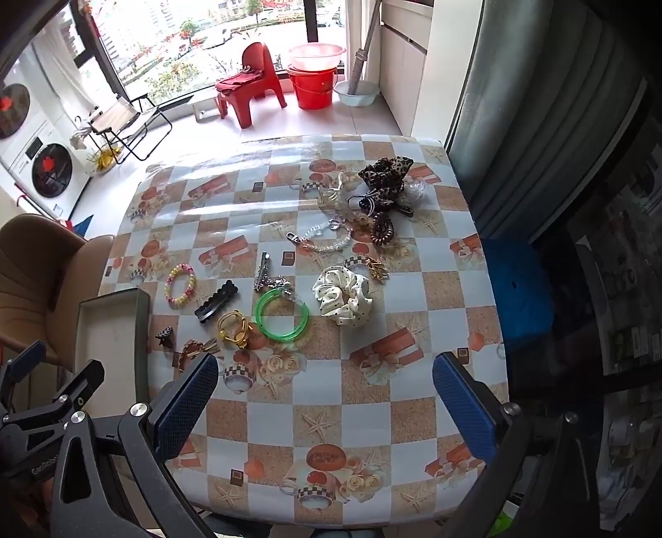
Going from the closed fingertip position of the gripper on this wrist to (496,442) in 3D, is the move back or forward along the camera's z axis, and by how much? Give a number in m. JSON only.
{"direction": "back", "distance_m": 0.075}

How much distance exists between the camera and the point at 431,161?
474 millimetres

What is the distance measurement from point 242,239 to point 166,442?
1.303 feet

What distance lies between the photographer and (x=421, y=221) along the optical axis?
16.58 inches

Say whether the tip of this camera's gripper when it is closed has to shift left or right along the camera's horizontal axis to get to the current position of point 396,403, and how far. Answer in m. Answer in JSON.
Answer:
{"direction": "right", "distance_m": 0.098}

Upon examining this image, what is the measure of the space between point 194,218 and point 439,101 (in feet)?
2.237

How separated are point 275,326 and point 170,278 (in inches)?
8.69

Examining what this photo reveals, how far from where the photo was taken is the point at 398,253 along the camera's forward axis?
15.68 inches

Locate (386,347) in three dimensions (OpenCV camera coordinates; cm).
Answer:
(8.8, 9.1, 34.3)

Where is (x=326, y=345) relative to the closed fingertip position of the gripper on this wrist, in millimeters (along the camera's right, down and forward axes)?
(2, 51, 220)

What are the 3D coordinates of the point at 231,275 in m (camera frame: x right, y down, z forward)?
(-0.153, -0.013, 0.400)

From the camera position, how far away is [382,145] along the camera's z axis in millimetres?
491

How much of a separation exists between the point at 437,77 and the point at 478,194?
1.179ft

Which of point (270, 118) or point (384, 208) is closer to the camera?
point (384, 208)

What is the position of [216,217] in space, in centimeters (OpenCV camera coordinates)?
(-20.7, -12.5, 45.0)

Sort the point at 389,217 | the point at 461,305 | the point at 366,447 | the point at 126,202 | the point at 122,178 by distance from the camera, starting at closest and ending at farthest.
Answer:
the point at 366,447
the point at 461,305
the point at 389,217
the point at 126,202
the point at 122,178

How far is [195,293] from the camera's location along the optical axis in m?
0.391

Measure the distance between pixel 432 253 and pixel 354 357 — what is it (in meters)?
0.213

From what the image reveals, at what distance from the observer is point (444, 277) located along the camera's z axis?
378mm

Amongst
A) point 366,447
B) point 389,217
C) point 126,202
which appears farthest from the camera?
point 126,202

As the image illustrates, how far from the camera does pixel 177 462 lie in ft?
0.909

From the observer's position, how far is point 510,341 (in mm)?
472

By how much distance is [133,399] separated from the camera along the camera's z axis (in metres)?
0.315

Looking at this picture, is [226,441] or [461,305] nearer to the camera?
[226,441]

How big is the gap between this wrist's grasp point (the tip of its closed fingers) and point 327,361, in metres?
0.223

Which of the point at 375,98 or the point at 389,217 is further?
the point at 375,98

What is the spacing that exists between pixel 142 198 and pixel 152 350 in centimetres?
39.1
